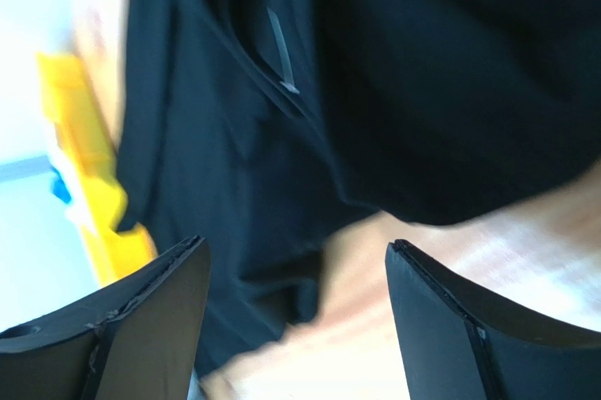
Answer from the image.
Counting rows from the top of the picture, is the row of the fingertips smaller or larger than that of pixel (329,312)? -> Smaller.
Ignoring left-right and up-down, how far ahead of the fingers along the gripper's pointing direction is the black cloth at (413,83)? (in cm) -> 4.0 centimeters.
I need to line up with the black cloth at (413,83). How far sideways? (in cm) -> 3.8 centimeters right.
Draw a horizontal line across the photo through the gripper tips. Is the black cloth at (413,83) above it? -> Yes.
